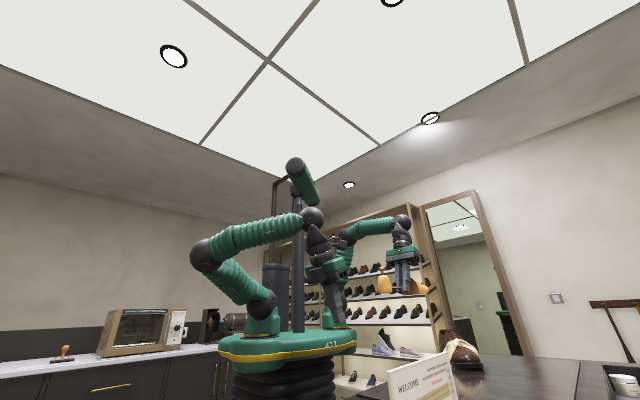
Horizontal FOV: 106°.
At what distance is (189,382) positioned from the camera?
161.6cm

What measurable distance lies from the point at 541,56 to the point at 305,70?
70.23 inches

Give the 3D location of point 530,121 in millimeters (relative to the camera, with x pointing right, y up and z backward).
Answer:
(2157, 804, -2487)

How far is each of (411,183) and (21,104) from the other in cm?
423.8

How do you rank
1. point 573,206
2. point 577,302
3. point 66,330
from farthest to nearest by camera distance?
1. point 573,206
2. point 577,302
3. point 66,330

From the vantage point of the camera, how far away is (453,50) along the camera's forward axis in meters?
1.768

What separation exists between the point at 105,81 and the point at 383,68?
2.167 meters

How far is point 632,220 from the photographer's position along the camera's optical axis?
2055mm

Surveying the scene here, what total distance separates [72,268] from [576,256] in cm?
564.0

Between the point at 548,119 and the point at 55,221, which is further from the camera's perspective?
the point at 55,221

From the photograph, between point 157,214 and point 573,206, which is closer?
point 573,206

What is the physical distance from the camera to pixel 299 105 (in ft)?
7.159

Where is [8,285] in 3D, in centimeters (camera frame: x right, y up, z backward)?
(-352.0, -96.6, -274.3)

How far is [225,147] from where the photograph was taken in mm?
2684

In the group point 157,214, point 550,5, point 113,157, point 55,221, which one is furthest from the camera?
point 157,214

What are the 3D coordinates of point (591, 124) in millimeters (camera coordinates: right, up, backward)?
(2685, 747, -2401)

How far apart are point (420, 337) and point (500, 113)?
264.0cm

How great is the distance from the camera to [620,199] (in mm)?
2135

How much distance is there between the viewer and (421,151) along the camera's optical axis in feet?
9.486

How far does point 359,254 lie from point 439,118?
2.346m

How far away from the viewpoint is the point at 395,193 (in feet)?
12.461

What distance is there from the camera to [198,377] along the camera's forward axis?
1.659 metres

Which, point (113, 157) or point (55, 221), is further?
point (55, 221)
